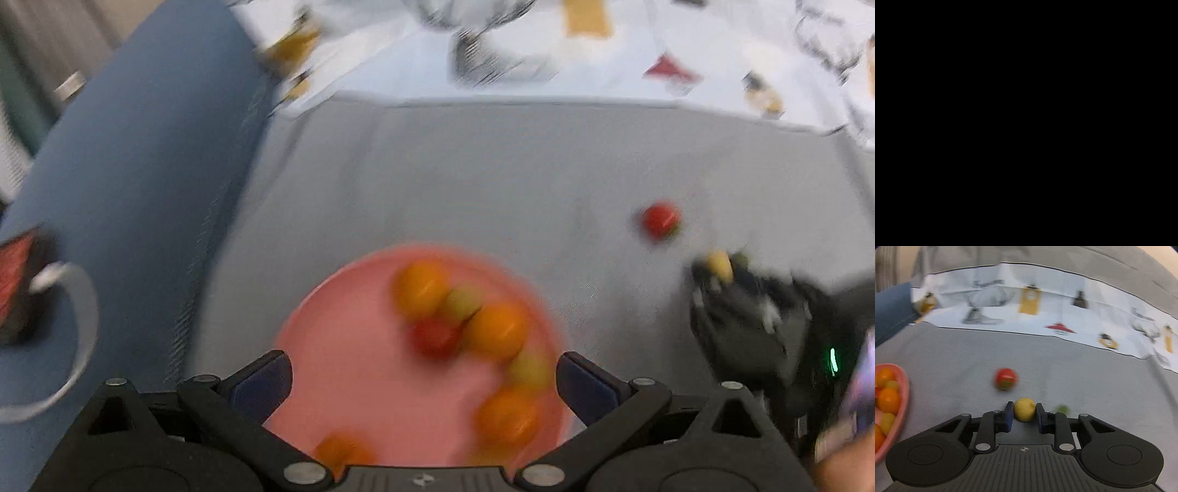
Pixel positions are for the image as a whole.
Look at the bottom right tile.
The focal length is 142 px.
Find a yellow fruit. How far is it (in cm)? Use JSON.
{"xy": [1024, 412], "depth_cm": 13.2}
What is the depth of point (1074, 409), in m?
0.172
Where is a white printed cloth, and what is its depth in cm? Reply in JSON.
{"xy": [1045, 308], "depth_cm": 41.5}
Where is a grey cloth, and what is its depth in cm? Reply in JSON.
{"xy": [950, 352], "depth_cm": 24.8}
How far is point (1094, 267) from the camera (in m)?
0.353
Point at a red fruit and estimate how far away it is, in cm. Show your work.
Location: (1005, 380)
Opposite edges: (994, 379), (1017, 379)
Apparent span = 1017 - 994 = 23 px
Physical span ≈ 3.1 cm
Depth = focal length × physical span / apparent span = 142 × 3.1 / 23 = 19.1 cm
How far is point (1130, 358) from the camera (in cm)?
28.6
